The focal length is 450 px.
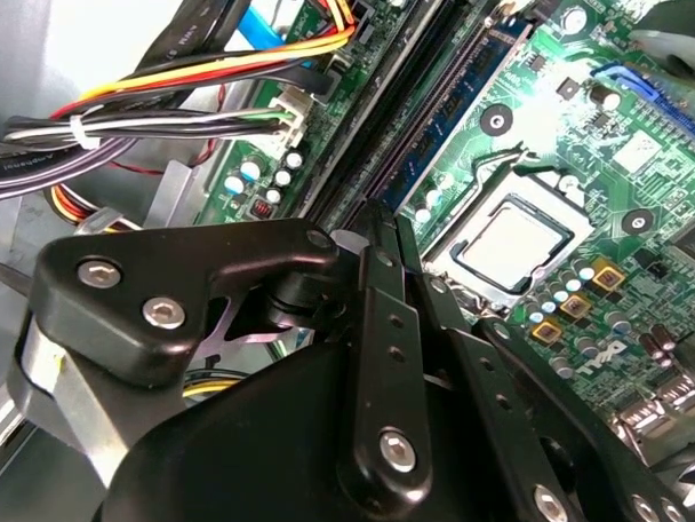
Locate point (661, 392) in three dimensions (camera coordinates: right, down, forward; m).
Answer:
(0.160, 0.067, 0.228)

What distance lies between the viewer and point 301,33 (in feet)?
0.52

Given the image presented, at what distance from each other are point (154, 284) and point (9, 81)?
17.9cm

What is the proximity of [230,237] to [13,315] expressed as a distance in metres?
0.10

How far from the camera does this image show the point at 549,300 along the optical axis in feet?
0.66

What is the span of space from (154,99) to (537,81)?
0.13 m

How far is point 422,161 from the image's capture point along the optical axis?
0.567 feet

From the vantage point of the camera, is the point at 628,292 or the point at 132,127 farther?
the point at 628,292

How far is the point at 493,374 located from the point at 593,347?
148 mm

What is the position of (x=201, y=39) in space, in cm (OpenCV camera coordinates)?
(-3.7, -5.6, 11.4)

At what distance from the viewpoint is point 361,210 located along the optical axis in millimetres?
169

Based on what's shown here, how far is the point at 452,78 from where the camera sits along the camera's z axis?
0.519 feet

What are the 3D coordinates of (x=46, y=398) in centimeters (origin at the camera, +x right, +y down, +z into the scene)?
(-5.3, 2.4, 8.0)

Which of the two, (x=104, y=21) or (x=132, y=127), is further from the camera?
(x=104, y=21)

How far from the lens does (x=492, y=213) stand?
18.2 cm

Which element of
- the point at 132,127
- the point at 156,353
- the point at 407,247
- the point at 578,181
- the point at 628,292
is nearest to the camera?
the point at 156,353

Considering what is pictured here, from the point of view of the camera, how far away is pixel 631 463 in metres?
0.09

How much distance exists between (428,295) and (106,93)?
103 mm

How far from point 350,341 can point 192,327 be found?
0.110 feet

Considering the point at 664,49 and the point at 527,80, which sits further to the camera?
the point at 527,80

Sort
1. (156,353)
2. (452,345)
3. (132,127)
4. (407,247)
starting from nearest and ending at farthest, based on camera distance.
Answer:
1. (156,353)
2. (452,345)
3. (132,127)
4. (407,247)

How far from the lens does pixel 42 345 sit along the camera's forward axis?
75 millimetres

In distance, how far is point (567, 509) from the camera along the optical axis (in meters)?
0.07
